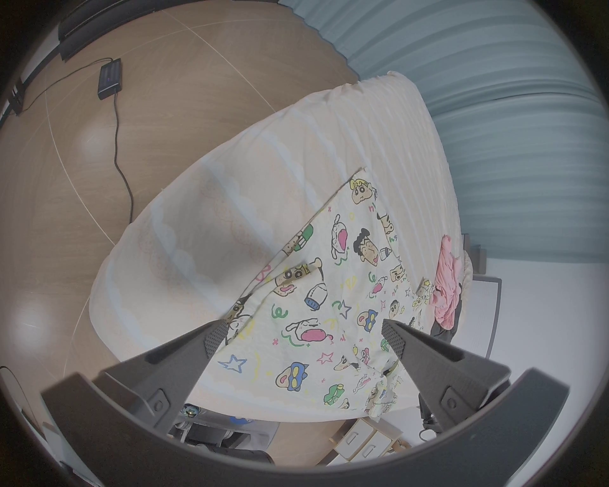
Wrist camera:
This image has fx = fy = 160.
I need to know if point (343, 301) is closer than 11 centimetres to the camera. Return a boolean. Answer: False
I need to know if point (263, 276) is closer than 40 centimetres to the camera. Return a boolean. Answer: True
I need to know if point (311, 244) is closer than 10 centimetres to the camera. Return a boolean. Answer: False
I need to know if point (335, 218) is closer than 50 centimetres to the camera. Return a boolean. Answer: True
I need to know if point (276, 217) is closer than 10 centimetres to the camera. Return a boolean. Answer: False
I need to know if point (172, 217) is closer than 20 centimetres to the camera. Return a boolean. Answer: True
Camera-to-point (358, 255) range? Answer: Approx. 24.6 centimetres.
